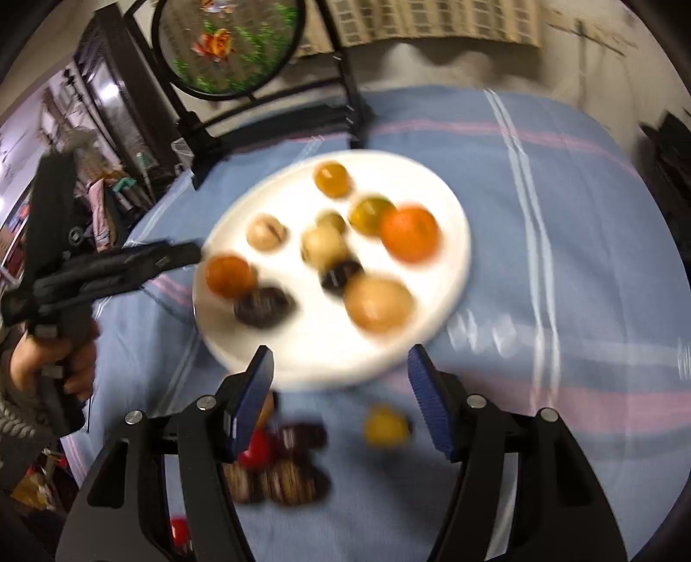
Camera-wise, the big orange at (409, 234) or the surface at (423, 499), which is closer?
The surface at (423, 499) is closer to the camera.
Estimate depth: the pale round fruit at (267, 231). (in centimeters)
I'd say 25.3 centimeters.
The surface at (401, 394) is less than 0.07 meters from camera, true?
no
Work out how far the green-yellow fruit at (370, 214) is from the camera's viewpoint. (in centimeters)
Maybe 21.7 centimeters.
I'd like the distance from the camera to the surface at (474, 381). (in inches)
5.9 inches from the camera.
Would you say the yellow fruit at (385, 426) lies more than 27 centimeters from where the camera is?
no
